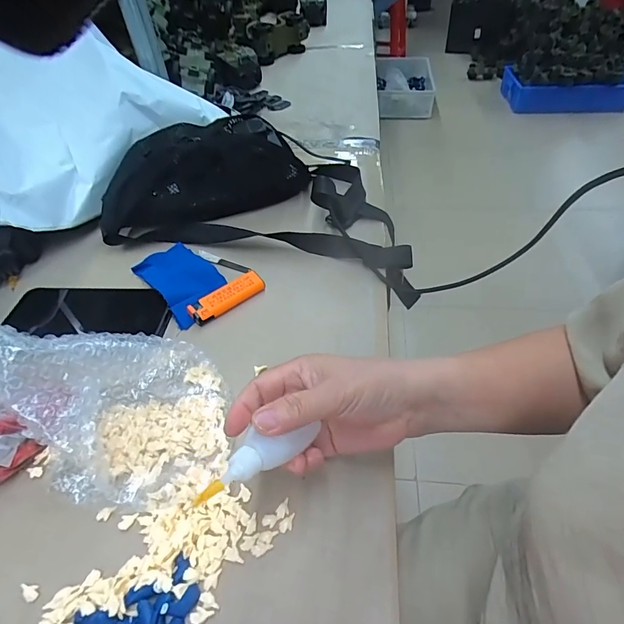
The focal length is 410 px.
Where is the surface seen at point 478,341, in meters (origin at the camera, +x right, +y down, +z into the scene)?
(0.578, 0.102, 1.413)

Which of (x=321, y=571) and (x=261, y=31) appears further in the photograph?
(x=261, y=31)

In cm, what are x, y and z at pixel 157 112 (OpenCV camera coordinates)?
(-21.4, -27.6, 56.2)

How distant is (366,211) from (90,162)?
0.352 m

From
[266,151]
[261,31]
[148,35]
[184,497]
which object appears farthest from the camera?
[261,31]

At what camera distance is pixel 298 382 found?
28.1 centimetres

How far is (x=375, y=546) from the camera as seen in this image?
0.267 metres

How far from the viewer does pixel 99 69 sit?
0.533 m

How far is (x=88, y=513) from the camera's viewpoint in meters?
0.285

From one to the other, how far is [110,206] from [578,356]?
1.662 ft

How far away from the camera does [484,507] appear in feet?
1.334

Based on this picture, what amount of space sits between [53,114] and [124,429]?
1.412 feet

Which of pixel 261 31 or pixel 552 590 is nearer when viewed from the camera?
pixel 552 590

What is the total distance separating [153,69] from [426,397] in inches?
27.36

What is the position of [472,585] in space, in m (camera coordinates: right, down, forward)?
(0.139, 0.237, 0.352)

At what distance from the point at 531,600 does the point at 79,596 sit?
0.872 ft

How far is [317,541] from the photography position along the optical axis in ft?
0.879

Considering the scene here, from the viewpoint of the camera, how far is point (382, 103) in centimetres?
256.7

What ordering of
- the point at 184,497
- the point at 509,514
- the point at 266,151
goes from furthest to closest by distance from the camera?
the point at 266,151 > the point at 509,514 > the point at 184,497

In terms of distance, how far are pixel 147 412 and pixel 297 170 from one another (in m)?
0.356

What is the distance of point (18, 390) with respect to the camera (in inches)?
10.42

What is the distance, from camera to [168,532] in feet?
0.879

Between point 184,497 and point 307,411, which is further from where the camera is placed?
point 184,497
